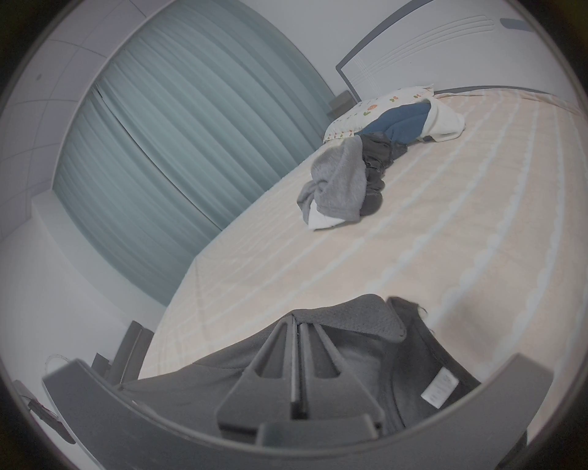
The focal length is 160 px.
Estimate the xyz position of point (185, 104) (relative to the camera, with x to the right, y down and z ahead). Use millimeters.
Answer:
(-942, -1144, 962)

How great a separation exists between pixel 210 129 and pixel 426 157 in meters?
1.527

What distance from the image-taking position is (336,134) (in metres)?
0.912

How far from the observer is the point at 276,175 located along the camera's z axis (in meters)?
1.418

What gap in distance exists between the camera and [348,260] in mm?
240

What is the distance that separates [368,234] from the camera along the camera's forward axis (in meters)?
0.249

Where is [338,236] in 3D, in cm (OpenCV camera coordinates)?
(8.5, 0.2, 29.6)

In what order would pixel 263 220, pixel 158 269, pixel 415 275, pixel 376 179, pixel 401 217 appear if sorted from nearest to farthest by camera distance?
pixel 415 275, pixel 401 217, pixel 376 179, pixel 263 220, pixel 158 269

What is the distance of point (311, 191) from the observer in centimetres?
40.2

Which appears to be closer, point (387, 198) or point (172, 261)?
point (387, 198)

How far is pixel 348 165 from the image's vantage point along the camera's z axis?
10.76 inches

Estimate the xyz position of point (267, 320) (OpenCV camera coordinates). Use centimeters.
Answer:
(-4.5, 14.9, 25.7)

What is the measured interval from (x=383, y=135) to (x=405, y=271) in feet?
1.125

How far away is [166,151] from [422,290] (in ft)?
5.992

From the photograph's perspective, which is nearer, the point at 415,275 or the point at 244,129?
the point at 415,275

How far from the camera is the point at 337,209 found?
27.8 centimetres

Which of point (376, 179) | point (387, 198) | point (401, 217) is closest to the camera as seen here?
point (401, 217)

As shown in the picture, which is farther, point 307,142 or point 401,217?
point 307,142

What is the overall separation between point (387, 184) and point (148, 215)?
6.510 feet

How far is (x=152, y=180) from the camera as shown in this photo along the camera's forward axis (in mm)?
1171

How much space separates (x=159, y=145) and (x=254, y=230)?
1.396 metres

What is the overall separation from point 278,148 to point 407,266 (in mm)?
1437

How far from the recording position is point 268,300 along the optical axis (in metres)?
0.293
